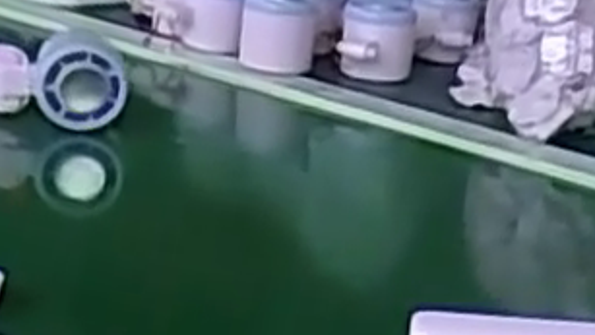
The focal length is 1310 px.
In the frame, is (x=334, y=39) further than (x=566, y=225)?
Yes

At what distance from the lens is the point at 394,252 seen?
1049 millimetres

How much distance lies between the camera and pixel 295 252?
1137 mm

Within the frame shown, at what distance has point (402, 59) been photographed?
1010 millimetres

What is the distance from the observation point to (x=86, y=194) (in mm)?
841

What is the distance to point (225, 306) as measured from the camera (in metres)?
1.22

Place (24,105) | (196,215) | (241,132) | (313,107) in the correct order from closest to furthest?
(24,105) → (313,107) → (241,132) → (196,215)

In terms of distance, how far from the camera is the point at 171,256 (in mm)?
1201

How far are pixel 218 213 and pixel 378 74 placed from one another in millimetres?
227

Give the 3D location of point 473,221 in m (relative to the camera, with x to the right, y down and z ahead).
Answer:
(0.125, 0.039, 0.925)

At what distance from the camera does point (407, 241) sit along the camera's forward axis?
1022mm

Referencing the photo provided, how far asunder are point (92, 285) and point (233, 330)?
13.8cm

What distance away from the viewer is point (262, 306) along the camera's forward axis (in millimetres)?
1201

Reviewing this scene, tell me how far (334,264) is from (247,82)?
0.23 m

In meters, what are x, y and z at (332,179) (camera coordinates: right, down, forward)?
(0.027, 0.009, 1.012)

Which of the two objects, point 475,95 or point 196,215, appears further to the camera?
point 196,215

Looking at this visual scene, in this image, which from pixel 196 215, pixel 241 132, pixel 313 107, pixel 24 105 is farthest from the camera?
pixel 196 215

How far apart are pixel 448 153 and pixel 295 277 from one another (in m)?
0.33

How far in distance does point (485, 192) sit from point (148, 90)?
0.30 metres

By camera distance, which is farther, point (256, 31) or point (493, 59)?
point (256, 31)

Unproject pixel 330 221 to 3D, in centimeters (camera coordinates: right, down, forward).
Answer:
(2.7, 4.4, 107.5)

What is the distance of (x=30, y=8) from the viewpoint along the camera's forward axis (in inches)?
43.54

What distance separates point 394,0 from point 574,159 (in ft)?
0.76
